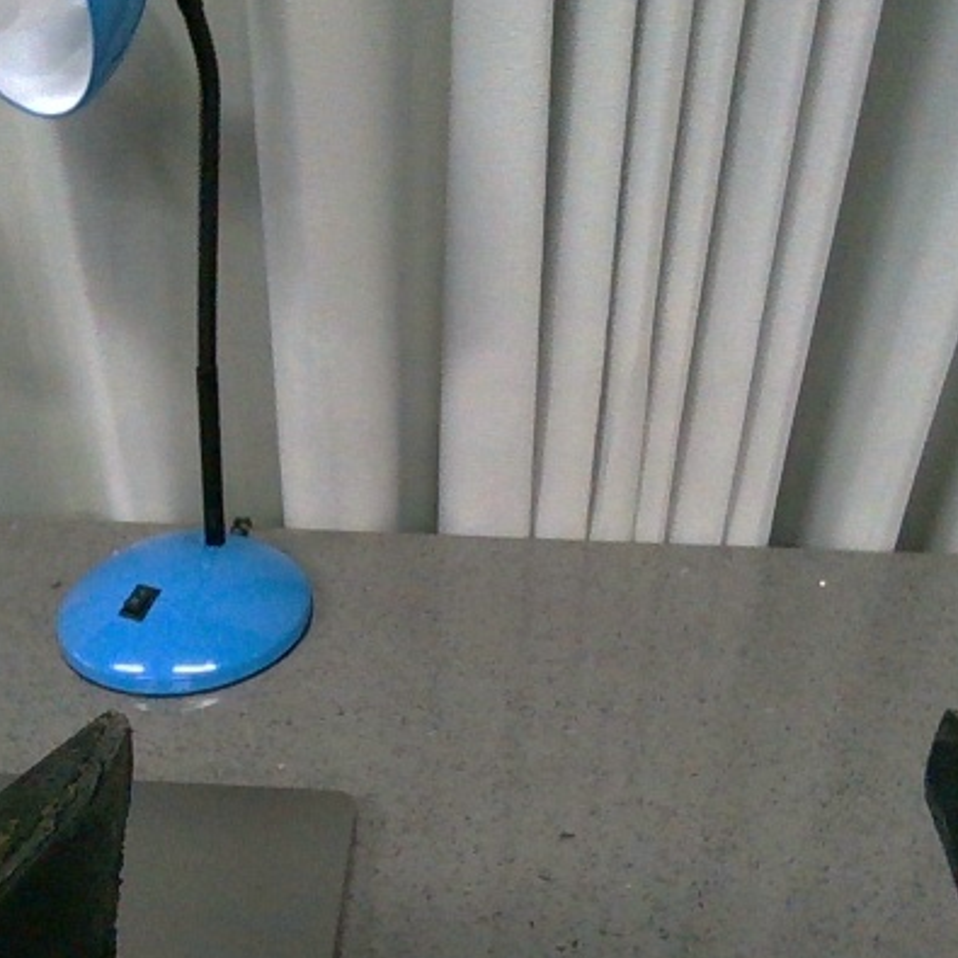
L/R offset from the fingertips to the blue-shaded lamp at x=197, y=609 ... Left by 5.5 inches.
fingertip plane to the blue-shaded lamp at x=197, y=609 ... 13.8 inches.
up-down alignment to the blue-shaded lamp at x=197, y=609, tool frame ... Down by 9.0 inches.
